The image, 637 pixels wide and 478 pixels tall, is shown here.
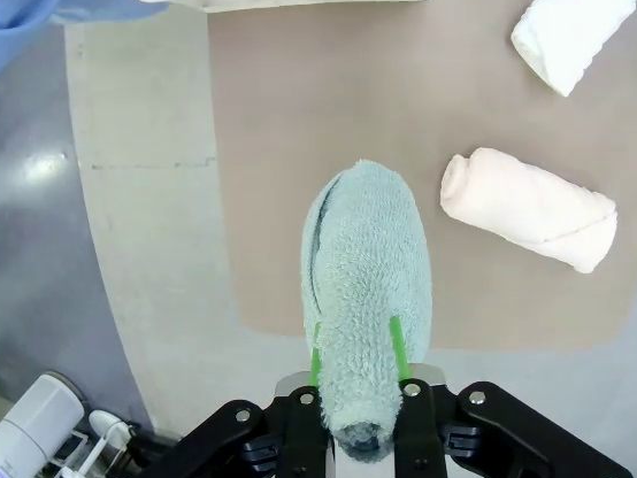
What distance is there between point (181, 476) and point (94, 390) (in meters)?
2.719

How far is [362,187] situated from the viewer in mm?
190

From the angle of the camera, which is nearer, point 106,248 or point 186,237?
point 186,237

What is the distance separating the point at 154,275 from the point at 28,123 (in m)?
0.949

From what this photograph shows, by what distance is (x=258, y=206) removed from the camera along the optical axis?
52.9 cm

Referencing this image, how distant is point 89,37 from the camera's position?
1.329 meters

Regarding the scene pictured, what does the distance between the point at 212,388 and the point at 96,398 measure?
3.200ft

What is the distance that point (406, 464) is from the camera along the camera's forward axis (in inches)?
3.12

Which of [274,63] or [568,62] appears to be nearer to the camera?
[568,62]

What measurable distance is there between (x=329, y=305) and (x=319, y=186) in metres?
0.372

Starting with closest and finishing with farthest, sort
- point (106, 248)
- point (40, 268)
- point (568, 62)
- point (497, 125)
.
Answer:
1. point (568, 62)
2. point (497, 125)
3. point (106, 248)
4. point (40, 268)

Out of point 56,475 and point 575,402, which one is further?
point 56,475

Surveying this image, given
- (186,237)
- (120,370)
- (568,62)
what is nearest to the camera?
(568,62)

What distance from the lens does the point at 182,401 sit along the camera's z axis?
2.083m

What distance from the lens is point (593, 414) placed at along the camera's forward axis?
67.12 inches

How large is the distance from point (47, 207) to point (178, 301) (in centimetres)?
81.2

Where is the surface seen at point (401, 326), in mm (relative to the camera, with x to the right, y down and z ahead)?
(30, 32, 146)

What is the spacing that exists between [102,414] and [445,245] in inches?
102.00

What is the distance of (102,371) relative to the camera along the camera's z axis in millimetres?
2140

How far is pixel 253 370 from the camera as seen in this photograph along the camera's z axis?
185.7 cm

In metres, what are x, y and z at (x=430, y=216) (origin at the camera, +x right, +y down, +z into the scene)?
(0.137, -0.027, 0.497)

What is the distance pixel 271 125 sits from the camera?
1.580 ft

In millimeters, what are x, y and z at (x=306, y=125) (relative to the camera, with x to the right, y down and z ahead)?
(-14, -132, 475)
